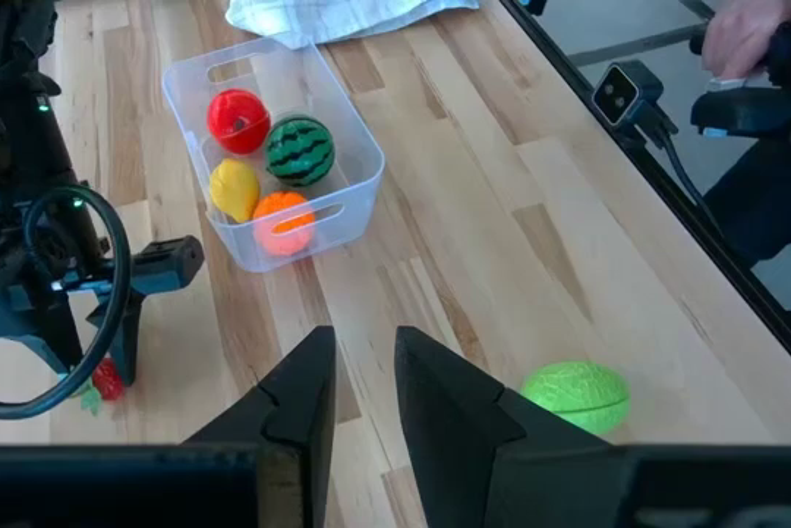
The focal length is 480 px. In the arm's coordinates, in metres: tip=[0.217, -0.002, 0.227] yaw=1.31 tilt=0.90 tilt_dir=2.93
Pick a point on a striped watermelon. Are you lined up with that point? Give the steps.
Striped watermelon: pixel (299, 144)
Where the gripper would land if it went straight down: (368, 488)
Offset right in the picture ≈ -0.048 m
Offset up in the picture ≈ 0.254 m
Picture right, in the arm's axes = (cos(yaw), sin(yaw)) = (cos(1.31), sin(1.31)) = (0.258, 0.966)
Picture up, in the arm's axes = (-sin(yaw), cos(yaw)) = (-0.966, 0.258)
Move = offset right × picture right + offset up × picture up = -0.048 × (0.258, 0.966) + 0.254 × (-0.966, 0.258) = (-0.258, 0.019) m
Goal = tip + move = (0.217, -0.002) + (-0.258, 0.019) = (-0.041, 0.017) m
Length of the move = √((-0.258)² + 0.019²) = 0.259 m
Lined up (within 0.02 m)? 0.259 ≥ 0.02, so no
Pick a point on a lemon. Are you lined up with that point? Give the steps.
Lemon: pixel (233, 182)
Where the gripper would land if it went straight down: (368, 488)
Offset right in the picture ≈ -0.102 m
Offset up in the picture ≈ 0.222 m
Picture right, in the arm's axes = (cos(yaw), sin(yaw)) = (cos(1.31), sin(1.31)) = (0.258, 0.966)
Picture up, in the arm's axes = (-sin(yaw), cos(yaw)) = (-0.966, 0.258)
Move = offset right × picture right + offset up × picture up = -0.102 × (0.258, 0.966) + 0.222 × (-0.966, 0.258) = (-0.241, -0.041) m
Goal = tip + move = (0.217, -0.002) + (-0.241, -0.041) = (-0.024, -0.043) m
Length of the move = √((-0.241)² + (-0.041)²) = 0.244 m
Lined up (within 0.02 m)? 0.244 ≥ 0.02, so no
